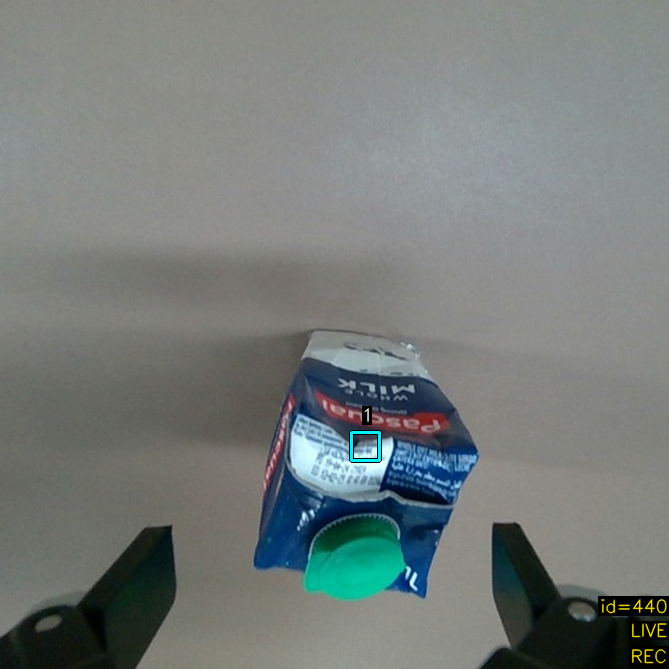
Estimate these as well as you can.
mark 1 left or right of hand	right
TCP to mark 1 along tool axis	14 mm
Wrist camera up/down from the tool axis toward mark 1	up
